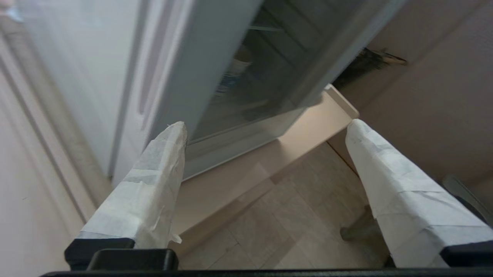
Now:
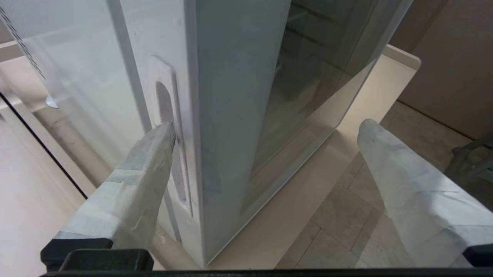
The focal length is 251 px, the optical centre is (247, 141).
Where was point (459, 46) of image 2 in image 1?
[390, 122]
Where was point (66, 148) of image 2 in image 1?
[16, 61]
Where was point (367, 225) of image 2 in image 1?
[280, 250]
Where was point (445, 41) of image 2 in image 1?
[382, 114]
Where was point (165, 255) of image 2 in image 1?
[90, 187]
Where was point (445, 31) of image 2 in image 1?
[384, 107]
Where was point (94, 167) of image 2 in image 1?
[43, 88]
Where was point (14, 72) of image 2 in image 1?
out of view
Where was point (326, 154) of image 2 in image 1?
[264, 155]
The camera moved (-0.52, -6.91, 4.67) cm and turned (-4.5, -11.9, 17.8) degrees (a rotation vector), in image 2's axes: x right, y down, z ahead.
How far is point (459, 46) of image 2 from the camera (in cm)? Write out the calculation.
Match in image 1: (390, 122)
Lens distortion: small
Without the rotation = (390, 122) rotated by (4.5, 11.9, -17.8) degrees = (453, 38)
Disparity in y = 38 - 46 = -8 px, too small to triangulate
Depth ≈ 164.0 cm
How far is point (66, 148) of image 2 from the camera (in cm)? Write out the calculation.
Match in image 1: (16, 61)
Lens distortion: small
Without the rotation = (16, 61) rotated by (4.5, 11.9, -17.8) degrees = (81, 111)
Disparity in y = 111 - 148 = -37 px
Pixels from centre = 111 - 141 = -30 px
Depth = (focal length * move down - pixels from centre * move ahead) / disparity = (251 * (-6.91) - (-30) * 4.67) / (-37) = (-1734.41 - (-140.1)) / (-37) = -1594.31 / (-37) = 43.1 cm
